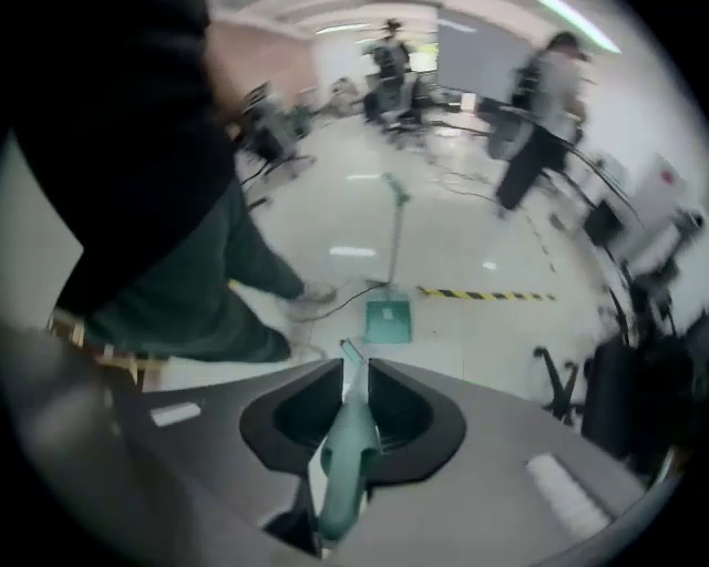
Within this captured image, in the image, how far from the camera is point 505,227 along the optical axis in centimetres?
109.5

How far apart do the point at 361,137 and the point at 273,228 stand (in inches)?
80.80

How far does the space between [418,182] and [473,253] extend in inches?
34.98

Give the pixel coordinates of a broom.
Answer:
(346, 465)

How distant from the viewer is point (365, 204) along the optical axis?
1296 mm

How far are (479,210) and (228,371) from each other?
2234 mm

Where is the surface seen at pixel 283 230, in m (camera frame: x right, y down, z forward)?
(-0.595, -0.404, 1.245)

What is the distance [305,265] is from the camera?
3.509ft

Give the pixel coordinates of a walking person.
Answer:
(532, 122)

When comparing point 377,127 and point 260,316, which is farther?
point 377,127

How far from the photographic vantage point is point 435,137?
2.02 m

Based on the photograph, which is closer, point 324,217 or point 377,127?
point 324,217

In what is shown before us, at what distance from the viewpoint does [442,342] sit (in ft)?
2.56

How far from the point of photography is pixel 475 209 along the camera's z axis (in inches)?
47.29

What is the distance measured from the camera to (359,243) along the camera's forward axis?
111.0 cm

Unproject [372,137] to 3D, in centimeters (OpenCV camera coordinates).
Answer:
(23.3, -214.9, 204.1)

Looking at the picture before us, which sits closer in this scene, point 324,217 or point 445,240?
point 445,240

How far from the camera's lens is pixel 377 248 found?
1077mm

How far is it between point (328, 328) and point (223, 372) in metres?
0.78
